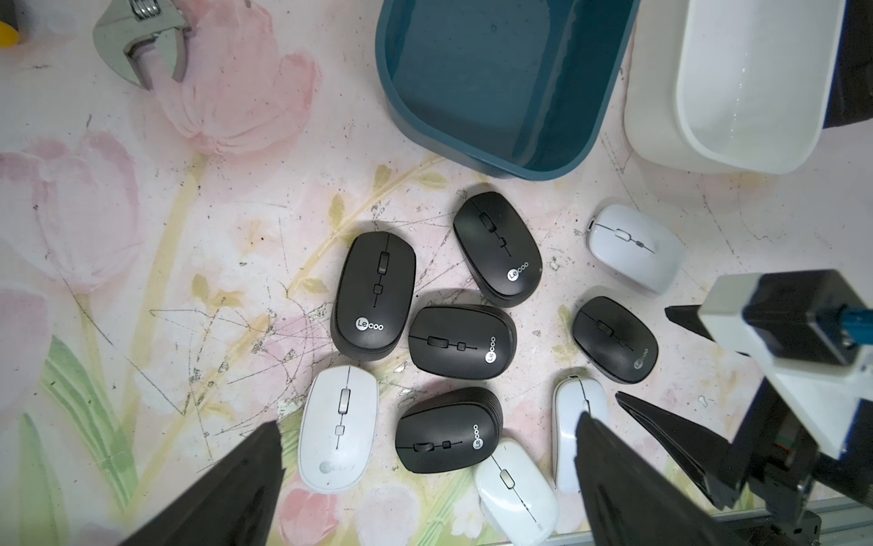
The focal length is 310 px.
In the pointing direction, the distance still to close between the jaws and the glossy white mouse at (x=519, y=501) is 9.4 centimeters.
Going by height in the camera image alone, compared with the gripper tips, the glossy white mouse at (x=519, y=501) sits lower.
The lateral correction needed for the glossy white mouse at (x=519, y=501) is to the right.
